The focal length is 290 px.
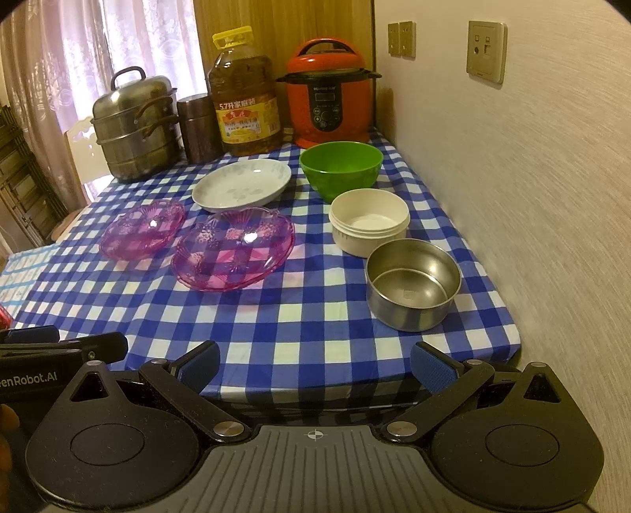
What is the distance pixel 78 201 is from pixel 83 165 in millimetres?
678

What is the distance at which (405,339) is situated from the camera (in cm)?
31.0

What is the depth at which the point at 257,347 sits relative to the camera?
32.1cm

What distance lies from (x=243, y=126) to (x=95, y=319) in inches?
21.96

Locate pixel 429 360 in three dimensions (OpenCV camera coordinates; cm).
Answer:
(4.6, 3.5, 10.9)

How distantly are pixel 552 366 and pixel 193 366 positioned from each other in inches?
13.34

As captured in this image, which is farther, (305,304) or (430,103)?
(430,103)

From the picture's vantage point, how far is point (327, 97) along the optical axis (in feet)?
1.92

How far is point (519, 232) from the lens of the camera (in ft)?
0.95

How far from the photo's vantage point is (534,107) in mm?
210

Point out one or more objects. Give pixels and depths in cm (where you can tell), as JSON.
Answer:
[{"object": "checkered tablecloth", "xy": [316, 316], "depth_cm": 34.7}, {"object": "steel bowl", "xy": [412, 278], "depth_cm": 37.1}, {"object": "green bowl", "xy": [340, 165]}, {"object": "white bowl", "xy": [369, 221]}]

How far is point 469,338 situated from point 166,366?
0.32 metres

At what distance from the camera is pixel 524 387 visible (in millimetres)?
63

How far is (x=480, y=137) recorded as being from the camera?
334 millimetres

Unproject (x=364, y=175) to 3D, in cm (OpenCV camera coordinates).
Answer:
(8.1, -15.8, 45.8)

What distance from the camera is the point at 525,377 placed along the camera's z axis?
0.07m

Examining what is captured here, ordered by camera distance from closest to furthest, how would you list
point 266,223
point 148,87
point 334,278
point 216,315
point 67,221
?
point 216,315, point 334,278, point 266,223, point 148,87, point 67,221

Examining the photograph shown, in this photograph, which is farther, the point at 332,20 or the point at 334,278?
the point at 332,20
